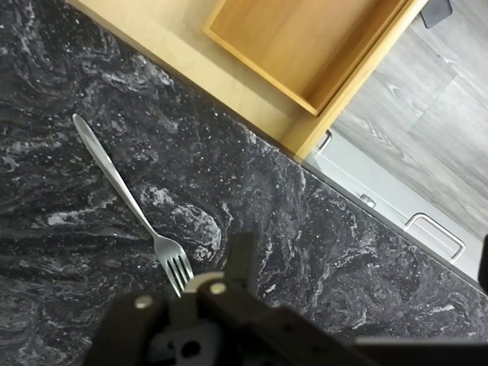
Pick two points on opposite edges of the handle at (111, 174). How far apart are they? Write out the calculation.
Actual size ≈ 12.6 cm
Edges: (73, 115), (152, 236)
Size in pixels = √((152 - 73)² + (236 - 115)²) = 145 px
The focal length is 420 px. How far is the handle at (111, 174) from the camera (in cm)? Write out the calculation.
Depth = focal length · actual size / size in pixels = 420 · 12.6 / 145 = 36.5 cm
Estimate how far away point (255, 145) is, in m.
0.386
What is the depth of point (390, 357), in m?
0.092
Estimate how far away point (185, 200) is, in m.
0.398
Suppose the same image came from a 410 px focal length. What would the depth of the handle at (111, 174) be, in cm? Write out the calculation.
Depth = focal length · actual size / size in pixels = 410 · 12.6 / 145 = 35.6 cm
